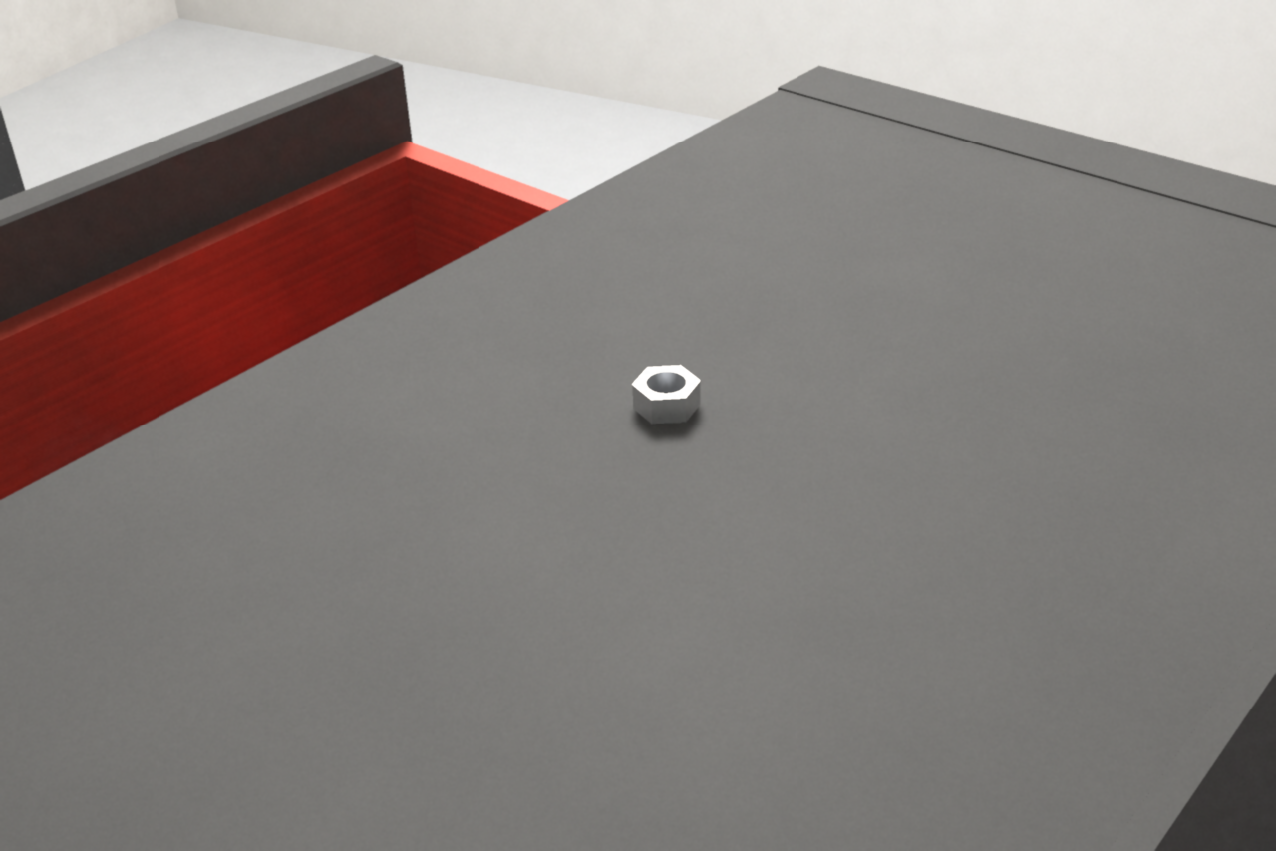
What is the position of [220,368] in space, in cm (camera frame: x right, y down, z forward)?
(-11.6, -1.6, 40.5)

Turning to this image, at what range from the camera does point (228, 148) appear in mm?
391

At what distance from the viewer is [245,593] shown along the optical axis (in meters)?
0.205

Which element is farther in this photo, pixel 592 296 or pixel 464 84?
pixel 464 84

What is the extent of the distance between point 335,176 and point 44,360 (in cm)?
10.1

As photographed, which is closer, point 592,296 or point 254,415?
point 254,415

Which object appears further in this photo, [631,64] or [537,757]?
[631,64]

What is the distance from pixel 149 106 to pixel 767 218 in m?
3.730

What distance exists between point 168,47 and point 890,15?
206.6 cm

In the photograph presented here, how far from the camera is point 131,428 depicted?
1.276 feet

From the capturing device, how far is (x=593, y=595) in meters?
0.203

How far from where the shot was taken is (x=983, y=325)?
25.9cm

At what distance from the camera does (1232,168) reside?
2.998 meters

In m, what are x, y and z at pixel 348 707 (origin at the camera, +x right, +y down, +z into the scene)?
(-0.037, 0.036, 0.187)

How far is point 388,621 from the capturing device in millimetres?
200

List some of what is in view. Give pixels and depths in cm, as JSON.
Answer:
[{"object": "nut", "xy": [666, 395], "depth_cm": 23.4}]

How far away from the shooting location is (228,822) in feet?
0.564

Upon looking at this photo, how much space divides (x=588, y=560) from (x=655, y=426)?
0.113 feet
